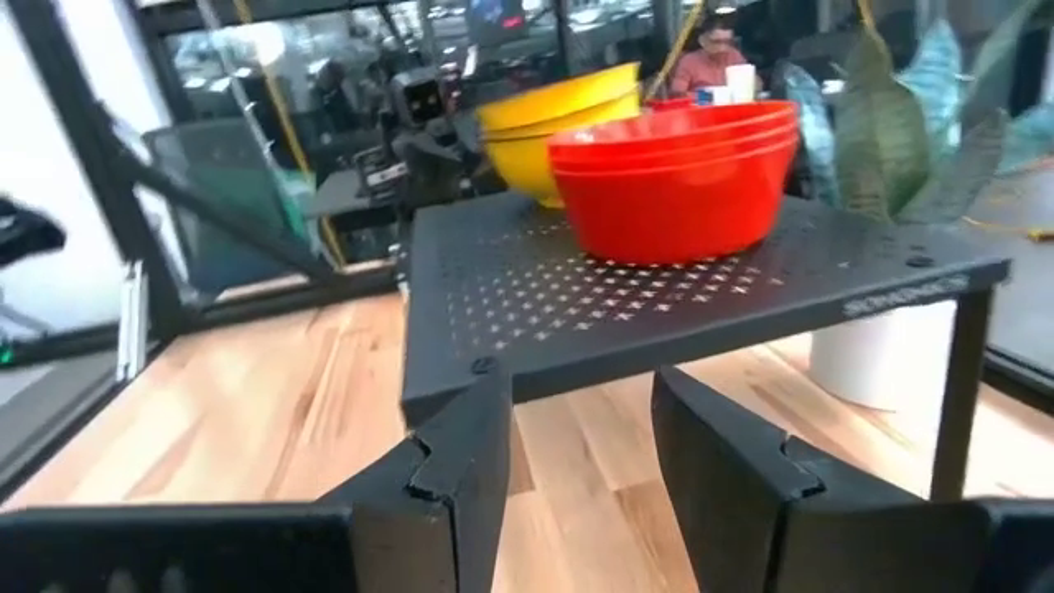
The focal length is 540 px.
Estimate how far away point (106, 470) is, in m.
0.444
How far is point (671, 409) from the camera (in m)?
0.092
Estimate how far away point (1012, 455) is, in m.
0.302
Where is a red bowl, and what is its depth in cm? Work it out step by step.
Position in the image: (671, 214)
Edge pixels: (572, 224), (781, 194)
Span in the image = √((781 - 572)² + (224 - 194)²) = 211 px
Real span ≈ 9.5 cm
Depth = focal length × real span / span in the image = 540 × 9.5 / 211 = 24.3 cm
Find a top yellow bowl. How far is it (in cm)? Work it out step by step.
Position in the image: (539, 106)
Edge pixels: (481, 123), (635, 77)
Span in the image = √((635 - 481)² + (123 - 77)²) = 161 px
Real span ≈ 10.4 cm
Depth = focal length × real span / span in the image = 540 × 10.4 / 161 = 34.9 cm
